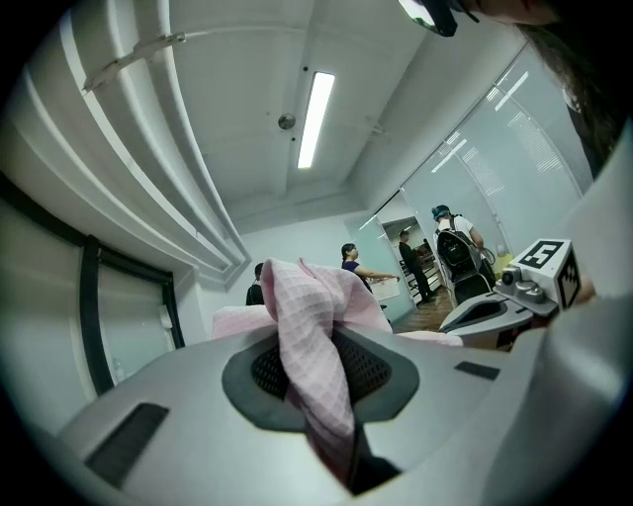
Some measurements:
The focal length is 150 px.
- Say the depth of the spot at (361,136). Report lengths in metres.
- Around 2.255 metres.
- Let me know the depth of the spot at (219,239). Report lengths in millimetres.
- 1397 millimetres from the camera.
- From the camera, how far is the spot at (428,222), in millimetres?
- 2225 millimetres or so.
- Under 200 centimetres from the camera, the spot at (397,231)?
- No
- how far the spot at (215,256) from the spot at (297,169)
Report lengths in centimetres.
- Straight line: 214.2 centimetres.
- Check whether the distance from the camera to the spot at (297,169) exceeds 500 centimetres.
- No
